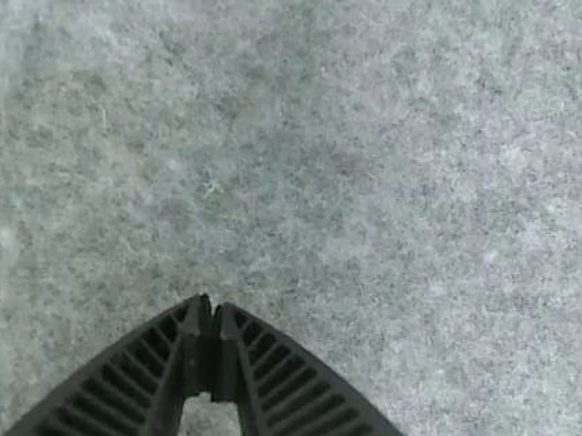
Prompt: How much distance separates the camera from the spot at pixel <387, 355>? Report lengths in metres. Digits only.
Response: 0.159

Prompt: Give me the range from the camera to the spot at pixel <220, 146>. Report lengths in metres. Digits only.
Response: 0.150

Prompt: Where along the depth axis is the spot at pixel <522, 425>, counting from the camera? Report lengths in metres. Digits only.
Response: 0.171

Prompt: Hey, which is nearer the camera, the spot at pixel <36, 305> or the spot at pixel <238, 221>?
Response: spot at pixel <36, 305>

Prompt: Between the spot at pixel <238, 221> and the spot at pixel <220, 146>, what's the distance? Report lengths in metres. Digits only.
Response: 0.019

